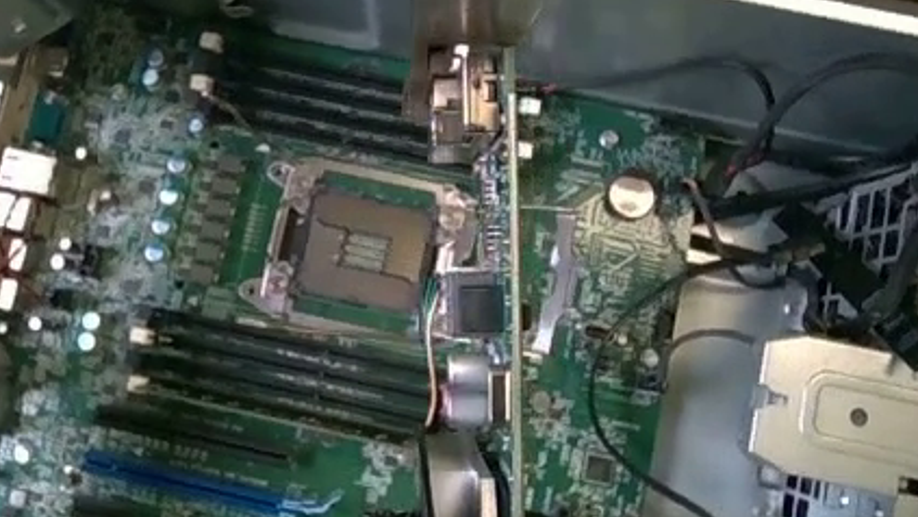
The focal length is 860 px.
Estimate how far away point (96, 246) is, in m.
0.38
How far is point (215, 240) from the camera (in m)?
0.39
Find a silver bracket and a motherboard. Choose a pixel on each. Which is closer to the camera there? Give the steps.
Silver bracket: pixel (843, 415), depth ~ 29.5 cm
Motherboard: pixel (246, 261), depth ~ 39.1 cm
Compare the depths: 29.5 < 39.1
Answer: silver bracket
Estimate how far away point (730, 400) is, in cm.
39.0
